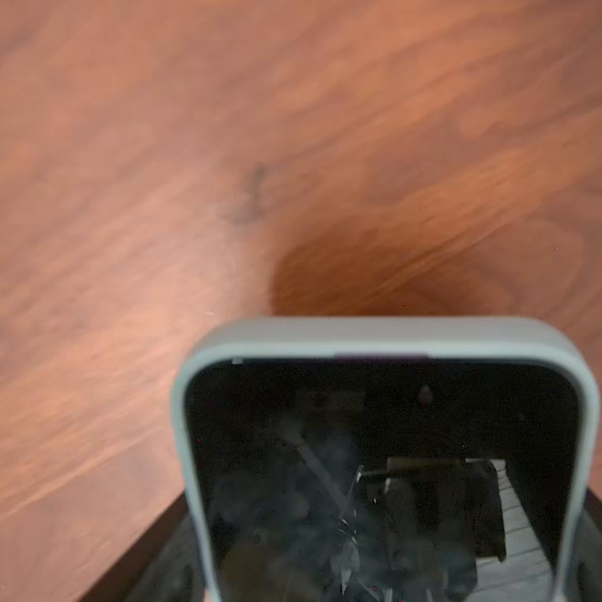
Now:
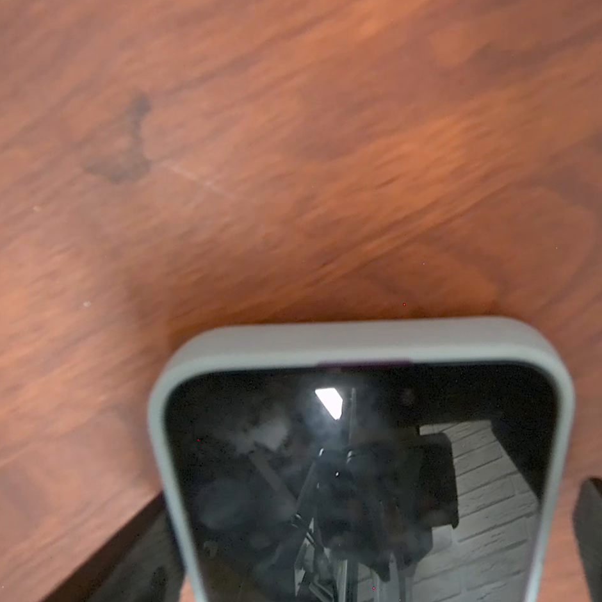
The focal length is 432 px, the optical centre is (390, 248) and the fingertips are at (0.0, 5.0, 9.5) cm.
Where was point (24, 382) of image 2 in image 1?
[160, 375]
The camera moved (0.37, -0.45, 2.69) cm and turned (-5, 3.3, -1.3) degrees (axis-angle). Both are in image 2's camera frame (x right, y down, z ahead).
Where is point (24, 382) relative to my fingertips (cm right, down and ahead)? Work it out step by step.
In image 1: (160, 375)
Lens distortion: small
Corrected for the turn = (160, 375) rotated by (5, -3.3, 1.3) degrees = (130, 333)
Disparity in x = 130 - 24 = 106 px
Pixels from centre = 130 - 390 = -260 px
Depth = (focal length · move right - pixels from centre · move ahead) / disparity = (432 · 0.37 - (-260) · 2.69) / 106 = (159.84 - (-699.4)) / 106 = 859.24 / 106 = 8.1 cm
Right of the camera ≈ -6.9 cm
Down from the camera ≈ 2.3 cm
From the fingertips = (right, down, depth) - fingertips = (-6.9, 2.3, 8.1) - (0.0, 5.0, 9.5) = (-6.9, -2.7, -1.4) cm
Between the fingers? no
